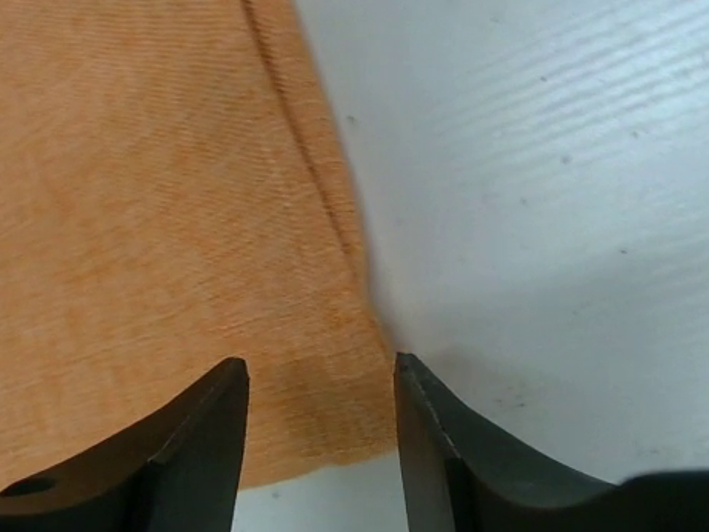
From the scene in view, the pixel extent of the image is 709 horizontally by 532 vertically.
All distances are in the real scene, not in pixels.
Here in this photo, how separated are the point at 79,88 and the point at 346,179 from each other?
0.11 metres

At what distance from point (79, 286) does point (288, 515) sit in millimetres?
113

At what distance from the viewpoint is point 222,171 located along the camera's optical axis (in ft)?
0.63

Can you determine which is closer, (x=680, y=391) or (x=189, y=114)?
(x=680, y=391)

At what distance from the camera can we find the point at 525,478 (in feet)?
0.25

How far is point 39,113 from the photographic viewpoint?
0.732ft

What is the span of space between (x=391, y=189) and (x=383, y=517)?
0.10 metres

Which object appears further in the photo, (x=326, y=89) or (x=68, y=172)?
(x=68, y=172)

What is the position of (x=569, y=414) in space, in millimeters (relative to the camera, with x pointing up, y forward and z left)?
(-41, 168, -60)

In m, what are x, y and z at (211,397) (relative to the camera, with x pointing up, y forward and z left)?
(-0.025, 0.112, 0.027)

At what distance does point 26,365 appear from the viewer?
23.2cm

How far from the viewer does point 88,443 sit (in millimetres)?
219

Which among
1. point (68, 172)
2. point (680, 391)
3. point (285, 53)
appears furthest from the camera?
point (68, 172)

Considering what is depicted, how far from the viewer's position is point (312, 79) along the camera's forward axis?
7.01 inches

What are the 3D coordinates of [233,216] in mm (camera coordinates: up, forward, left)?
(16, 192, 38)

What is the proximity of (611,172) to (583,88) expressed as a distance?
23 mm

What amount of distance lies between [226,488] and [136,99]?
14.1 centimetres

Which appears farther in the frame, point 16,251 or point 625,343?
point 16,251

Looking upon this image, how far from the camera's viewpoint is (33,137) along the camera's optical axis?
8.86 inches

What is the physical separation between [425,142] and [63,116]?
0.439 feet

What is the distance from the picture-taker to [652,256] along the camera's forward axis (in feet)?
0.52

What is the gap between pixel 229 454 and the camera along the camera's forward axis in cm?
12.1

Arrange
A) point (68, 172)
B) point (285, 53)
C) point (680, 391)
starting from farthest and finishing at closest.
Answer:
point (68, 172) > point (285, 53) > point (680, 391)
